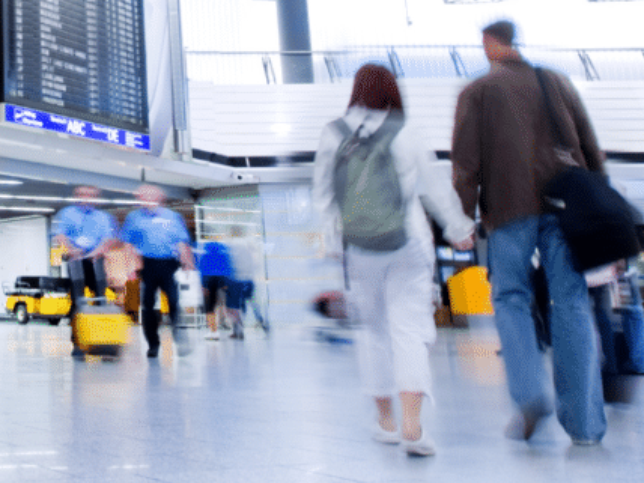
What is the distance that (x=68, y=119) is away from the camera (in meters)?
11.9

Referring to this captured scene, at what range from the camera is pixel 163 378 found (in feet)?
21.7

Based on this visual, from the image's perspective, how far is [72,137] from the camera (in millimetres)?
12242

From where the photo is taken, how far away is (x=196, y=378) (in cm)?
661

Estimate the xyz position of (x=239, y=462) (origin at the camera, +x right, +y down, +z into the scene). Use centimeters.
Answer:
(-28, 76, 309)

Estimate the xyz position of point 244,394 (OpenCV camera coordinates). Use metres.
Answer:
(-0.47, 0.92, 5.43)

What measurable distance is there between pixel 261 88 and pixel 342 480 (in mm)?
20613

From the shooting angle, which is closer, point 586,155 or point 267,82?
point 586,155

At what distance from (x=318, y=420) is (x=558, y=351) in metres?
1.32

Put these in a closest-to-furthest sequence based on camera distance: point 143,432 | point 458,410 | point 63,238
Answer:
1. point 143,432
2. point 458,410
3. point 63,238

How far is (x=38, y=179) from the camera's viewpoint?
1813 centimetres

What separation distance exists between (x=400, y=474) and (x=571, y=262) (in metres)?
1.06

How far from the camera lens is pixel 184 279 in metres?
19.6

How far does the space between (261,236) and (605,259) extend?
1874 cm

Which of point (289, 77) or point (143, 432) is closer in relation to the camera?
point (143, 432)

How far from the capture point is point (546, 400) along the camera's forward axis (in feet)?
11.3

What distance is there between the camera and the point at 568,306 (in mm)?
3374

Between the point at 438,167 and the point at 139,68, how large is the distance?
1065 cm

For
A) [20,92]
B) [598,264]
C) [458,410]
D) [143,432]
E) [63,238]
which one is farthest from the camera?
[20,92]

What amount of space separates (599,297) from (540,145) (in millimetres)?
1590

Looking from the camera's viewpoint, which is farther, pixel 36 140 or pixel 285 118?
pixel 285 118

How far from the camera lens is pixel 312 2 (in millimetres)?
29323

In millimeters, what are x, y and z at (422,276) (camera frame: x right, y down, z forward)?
(377, 130, 3426)
